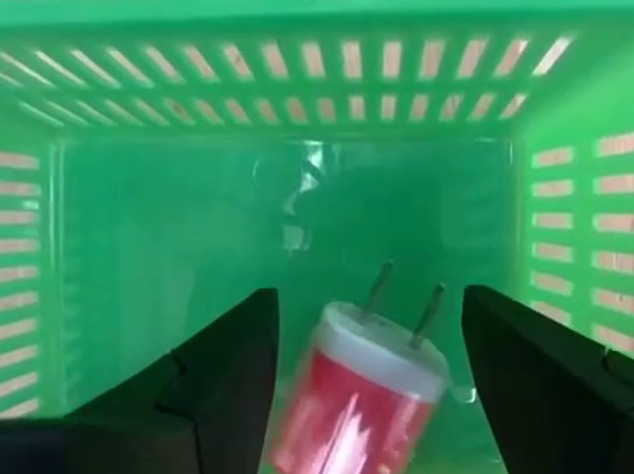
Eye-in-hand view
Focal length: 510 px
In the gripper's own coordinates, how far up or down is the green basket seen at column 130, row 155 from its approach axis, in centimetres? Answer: 2.5 cm up
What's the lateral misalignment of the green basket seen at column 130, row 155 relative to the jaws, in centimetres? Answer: 6.8 cm to the left
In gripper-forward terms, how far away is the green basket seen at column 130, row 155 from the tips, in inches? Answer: 1.8 in
